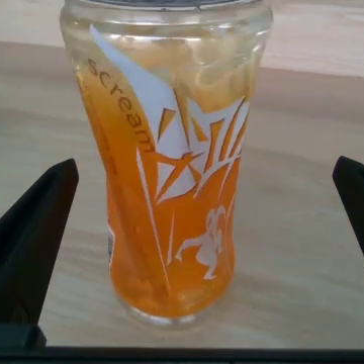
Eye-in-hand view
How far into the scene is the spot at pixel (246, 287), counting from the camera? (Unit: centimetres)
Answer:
20.1
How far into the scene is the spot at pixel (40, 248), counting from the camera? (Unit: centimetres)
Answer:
8.8
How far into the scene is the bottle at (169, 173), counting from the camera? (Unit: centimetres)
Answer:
11.1
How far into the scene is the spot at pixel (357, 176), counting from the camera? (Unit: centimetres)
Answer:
10.4
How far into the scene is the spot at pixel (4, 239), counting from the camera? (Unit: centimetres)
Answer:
8.4
